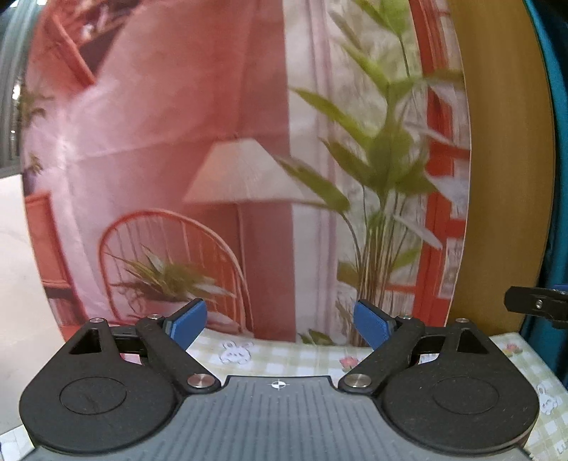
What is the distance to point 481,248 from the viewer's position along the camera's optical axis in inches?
18.12

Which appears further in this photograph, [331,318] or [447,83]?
[331,318]

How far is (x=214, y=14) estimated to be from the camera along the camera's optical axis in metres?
0.42

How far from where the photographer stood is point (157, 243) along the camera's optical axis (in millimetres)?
563

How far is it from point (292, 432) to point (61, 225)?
786mm

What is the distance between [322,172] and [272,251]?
0.19 m

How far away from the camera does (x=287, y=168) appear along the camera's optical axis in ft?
1.62

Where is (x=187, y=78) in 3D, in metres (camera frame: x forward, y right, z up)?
(0.465, -0.190, 0.331)

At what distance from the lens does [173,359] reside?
6.7cm

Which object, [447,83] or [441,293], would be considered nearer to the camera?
[447,83]

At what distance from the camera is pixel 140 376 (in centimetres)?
5.5

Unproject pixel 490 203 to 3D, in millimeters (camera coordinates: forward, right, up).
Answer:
(435, 461, 72)

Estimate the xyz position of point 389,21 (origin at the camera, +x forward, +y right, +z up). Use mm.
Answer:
(387, 238, 459)

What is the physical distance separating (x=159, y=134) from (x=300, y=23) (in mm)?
381

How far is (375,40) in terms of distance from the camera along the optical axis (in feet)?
1.35

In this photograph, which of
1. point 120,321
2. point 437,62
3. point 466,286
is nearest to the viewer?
point 437,62

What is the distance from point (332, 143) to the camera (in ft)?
1.55

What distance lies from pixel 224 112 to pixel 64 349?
1.659 ft

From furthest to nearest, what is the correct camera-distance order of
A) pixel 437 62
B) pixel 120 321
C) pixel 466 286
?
pixel 120 321 → pixel 466 286 → pixel 437 62

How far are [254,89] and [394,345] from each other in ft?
1.69

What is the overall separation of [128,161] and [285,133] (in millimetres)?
351

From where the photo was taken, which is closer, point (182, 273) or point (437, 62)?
point (437, 62)

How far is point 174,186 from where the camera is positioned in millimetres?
521
